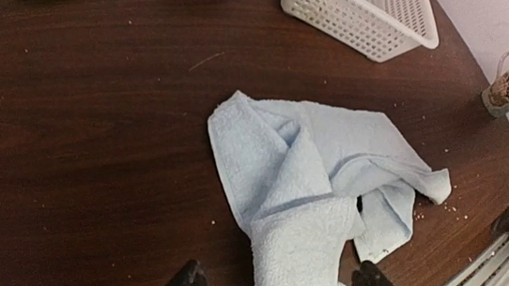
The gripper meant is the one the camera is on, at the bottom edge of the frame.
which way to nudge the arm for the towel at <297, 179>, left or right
Right.
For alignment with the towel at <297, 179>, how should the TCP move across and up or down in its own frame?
1.6 centimeters to the right, 8.1 centimeters down.
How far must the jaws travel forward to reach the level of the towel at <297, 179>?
16.6 centimeters.
